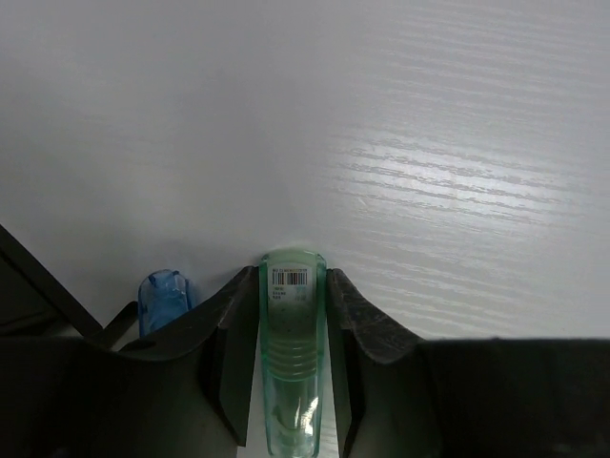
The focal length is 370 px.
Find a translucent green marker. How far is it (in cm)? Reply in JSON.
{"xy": [291, 363], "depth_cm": 13.2}
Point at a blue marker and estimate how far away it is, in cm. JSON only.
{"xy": [164, 301], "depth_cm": 13.7}
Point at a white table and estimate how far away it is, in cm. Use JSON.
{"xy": [429, 143], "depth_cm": 14.7}
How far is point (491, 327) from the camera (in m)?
0.15
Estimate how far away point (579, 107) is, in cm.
14.7
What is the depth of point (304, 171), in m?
0.15
